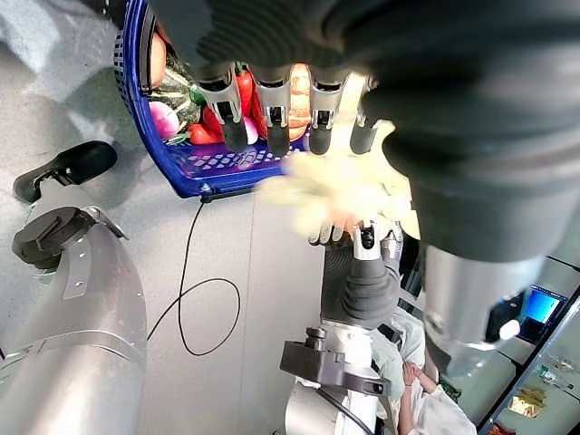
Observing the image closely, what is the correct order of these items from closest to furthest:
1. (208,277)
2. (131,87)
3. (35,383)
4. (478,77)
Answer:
1. (478,77)
2. (35,383)
3. (131,87)
4. (208,277)

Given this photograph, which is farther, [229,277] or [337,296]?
[229,277]

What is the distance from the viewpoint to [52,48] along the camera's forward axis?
52.9cm

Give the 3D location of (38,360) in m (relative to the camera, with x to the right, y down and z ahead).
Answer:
(-0.207, 0.101, 0.224)

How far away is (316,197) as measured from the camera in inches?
8.09

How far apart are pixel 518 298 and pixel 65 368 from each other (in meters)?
0.295

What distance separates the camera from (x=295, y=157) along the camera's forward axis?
0.671ft

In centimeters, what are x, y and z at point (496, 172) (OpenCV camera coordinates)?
(3.6, -1.1, 5.2)

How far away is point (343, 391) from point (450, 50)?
9.15 inches

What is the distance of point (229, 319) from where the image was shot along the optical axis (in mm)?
1283

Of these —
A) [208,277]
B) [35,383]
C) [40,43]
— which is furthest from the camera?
[208,277]

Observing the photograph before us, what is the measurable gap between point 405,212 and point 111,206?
2.468ft

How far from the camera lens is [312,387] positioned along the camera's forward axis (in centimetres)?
23.0

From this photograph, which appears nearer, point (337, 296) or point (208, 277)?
point (337, 296)

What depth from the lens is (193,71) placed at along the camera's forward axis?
92 millimetres

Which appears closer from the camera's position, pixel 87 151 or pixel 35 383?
pixel 35 383

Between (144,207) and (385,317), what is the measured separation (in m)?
0.749

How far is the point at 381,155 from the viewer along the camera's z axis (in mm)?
198

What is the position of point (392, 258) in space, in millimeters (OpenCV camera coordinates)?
(78, 20, 232)

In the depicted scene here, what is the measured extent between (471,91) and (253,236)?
1.110 m

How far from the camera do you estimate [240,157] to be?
611 millimetres

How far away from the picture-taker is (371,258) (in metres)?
0.218

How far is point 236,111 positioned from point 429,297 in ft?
0.384
